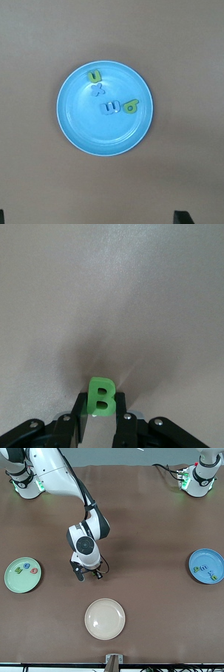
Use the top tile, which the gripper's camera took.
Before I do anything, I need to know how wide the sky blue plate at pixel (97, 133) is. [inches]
7.9 inches
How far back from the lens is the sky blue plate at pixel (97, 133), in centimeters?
62.1 centimeters
